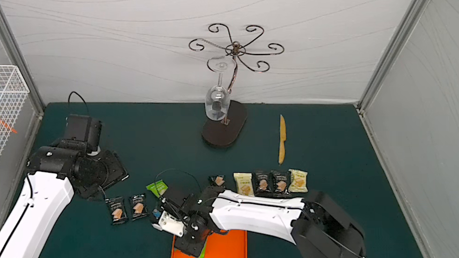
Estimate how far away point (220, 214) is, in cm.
63.6
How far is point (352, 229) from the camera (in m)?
0.542
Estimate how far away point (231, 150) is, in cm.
111.6
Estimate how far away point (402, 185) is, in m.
1.076
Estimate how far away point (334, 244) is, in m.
0.530
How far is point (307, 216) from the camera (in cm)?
54.8
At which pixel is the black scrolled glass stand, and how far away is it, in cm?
(223, 133), 115.5 cm
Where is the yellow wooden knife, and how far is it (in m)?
(282, 130), 1.165 m
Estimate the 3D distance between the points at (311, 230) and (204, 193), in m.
0.244
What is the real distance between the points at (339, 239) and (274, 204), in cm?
11.2
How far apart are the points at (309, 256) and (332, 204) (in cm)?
9.2
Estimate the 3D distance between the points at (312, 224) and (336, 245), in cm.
4.9
